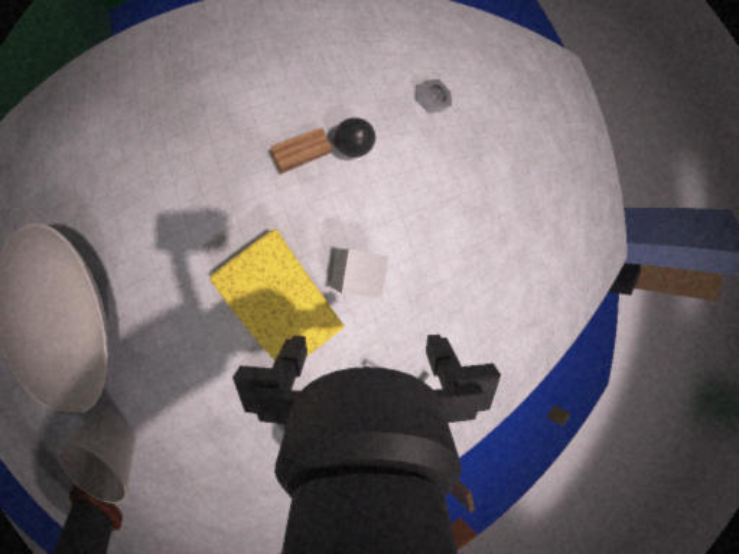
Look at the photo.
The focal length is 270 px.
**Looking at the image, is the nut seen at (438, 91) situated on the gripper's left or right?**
Easy: right.

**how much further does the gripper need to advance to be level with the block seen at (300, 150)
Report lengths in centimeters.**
11.9 cm in the pointing direction.

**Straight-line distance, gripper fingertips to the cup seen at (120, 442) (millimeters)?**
Around 266 mm, I'd say.

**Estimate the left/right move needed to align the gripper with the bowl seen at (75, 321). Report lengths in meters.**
My estimate is 0.284 m to the left.

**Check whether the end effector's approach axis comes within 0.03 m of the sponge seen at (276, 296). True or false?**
False

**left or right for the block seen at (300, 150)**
Easy: left.

